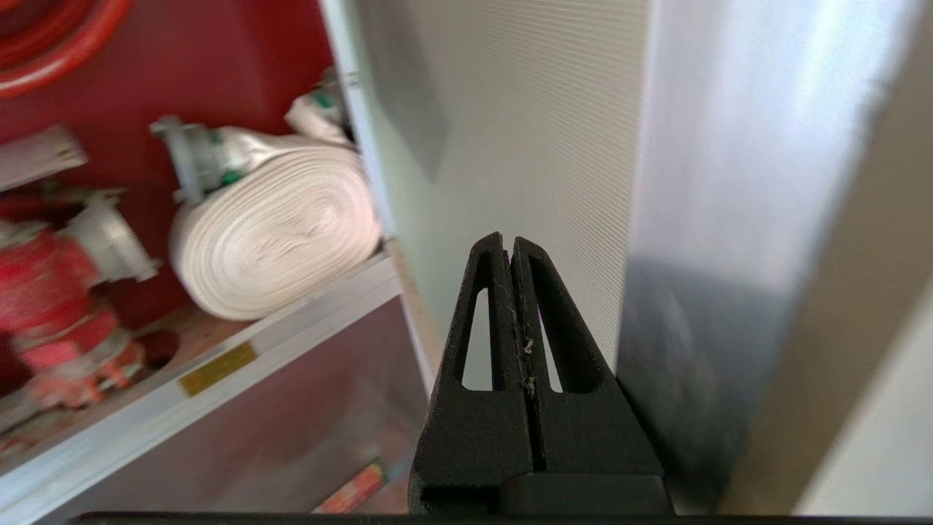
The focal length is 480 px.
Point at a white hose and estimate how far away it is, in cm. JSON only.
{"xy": [280, 232], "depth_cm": 63.0}
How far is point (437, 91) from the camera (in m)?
0.425
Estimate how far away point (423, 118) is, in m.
0.469
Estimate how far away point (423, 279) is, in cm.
66.5
